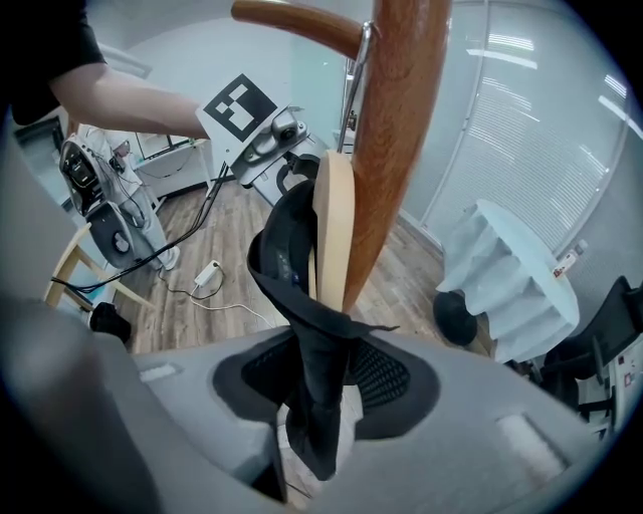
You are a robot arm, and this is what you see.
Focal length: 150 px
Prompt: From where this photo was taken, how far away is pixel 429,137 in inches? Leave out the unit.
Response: 41.5

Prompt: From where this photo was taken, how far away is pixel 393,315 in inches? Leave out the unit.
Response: 35.1

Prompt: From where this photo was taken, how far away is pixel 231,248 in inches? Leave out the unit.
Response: 46.9

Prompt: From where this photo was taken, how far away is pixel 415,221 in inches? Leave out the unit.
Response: 60.5

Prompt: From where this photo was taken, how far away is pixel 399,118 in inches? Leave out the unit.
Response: 1.8

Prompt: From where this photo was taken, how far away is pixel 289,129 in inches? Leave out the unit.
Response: 5.1

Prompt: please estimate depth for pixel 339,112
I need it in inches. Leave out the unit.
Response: 80.8

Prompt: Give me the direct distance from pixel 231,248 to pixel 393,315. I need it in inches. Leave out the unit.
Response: 53.3

